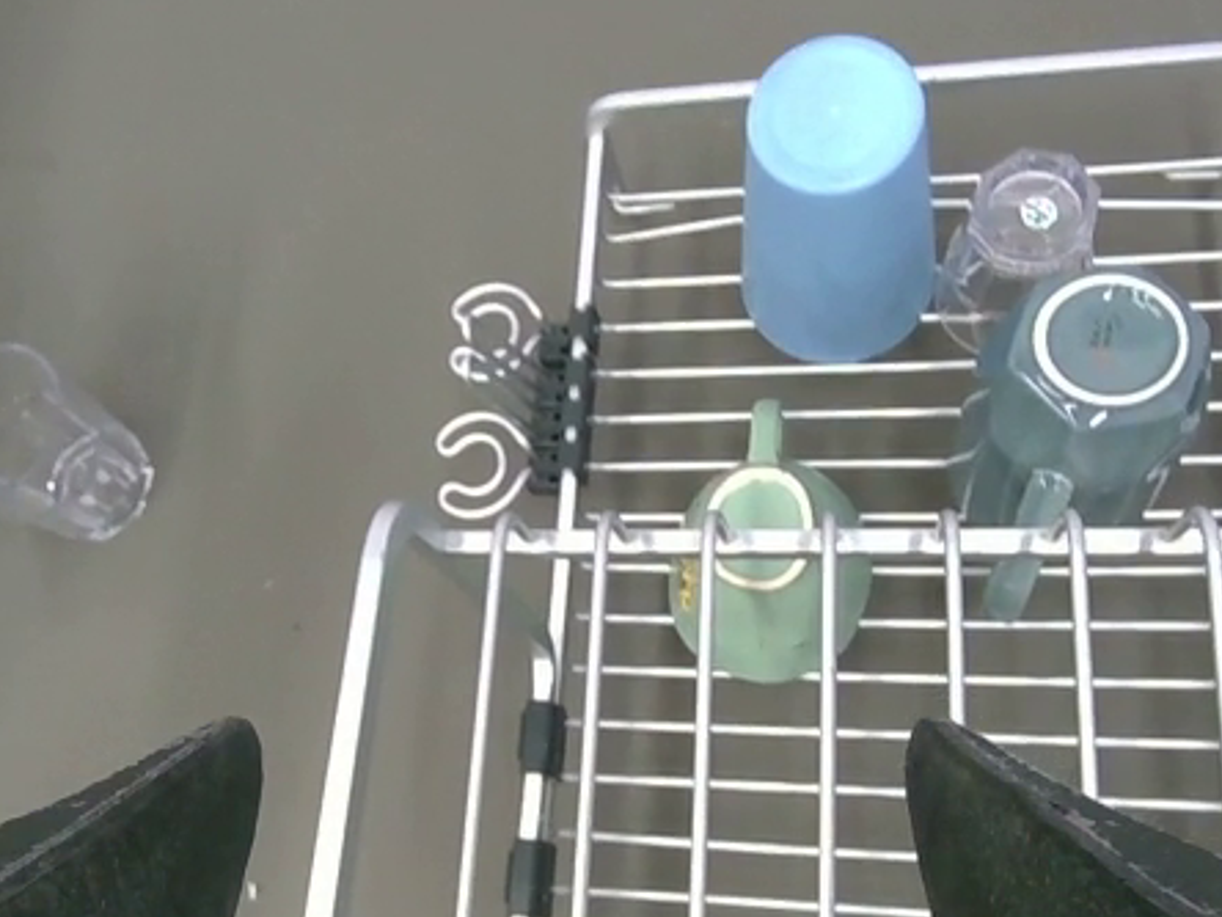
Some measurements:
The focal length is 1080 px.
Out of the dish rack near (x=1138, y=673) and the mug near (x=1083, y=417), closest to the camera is the mug.
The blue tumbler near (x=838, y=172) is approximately 6.6 centimeters in width.
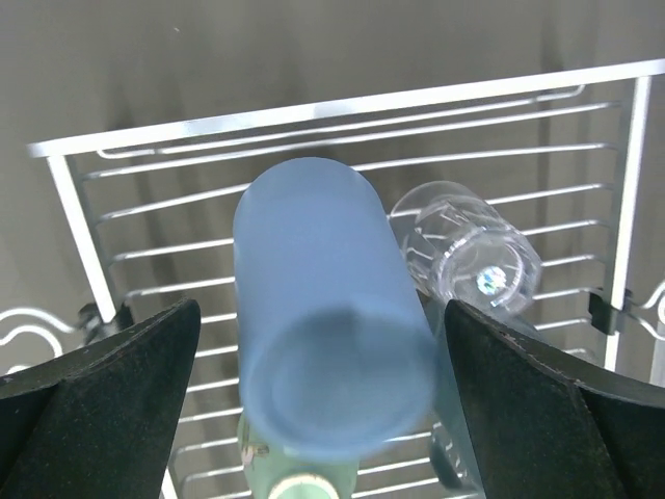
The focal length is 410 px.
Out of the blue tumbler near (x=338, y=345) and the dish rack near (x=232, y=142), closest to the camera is the blue tumbler.
